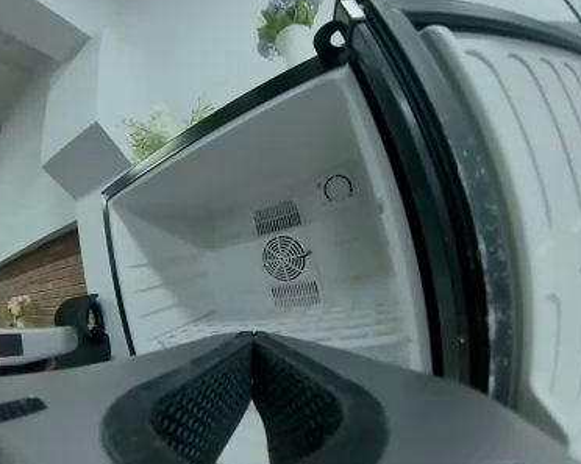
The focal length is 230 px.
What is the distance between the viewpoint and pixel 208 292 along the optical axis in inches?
17.59

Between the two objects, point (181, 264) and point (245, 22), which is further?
point (245, 22)

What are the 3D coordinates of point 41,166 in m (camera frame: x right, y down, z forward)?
(-0.953, -0.251, 0.588)

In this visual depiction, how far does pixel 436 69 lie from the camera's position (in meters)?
0.11

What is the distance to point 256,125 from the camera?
212mm

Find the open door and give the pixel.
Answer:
[578,233]

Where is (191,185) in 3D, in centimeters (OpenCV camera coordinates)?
(-13.7, -6.5, 30.3)

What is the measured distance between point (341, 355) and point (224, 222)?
1.322ft

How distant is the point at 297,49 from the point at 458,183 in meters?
0.38

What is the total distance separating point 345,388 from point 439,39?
0.19 meters

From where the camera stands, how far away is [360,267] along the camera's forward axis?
14.50 inches

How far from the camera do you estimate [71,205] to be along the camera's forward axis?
30.86 inches

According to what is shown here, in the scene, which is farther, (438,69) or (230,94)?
(230,94)

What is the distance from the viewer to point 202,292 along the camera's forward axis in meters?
0.43

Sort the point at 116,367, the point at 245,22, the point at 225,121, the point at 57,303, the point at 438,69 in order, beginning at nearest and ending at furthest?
the point at 116,367 < the point at 438,69 < the point at 225,121 < the point at 245,22 < the point at 57,303

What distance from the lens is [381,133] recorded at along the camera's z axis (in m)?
0.16

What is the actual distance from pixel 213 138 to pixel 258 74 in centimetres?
53.7

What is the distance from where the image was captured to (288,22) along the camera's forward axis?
34.3 centimetres
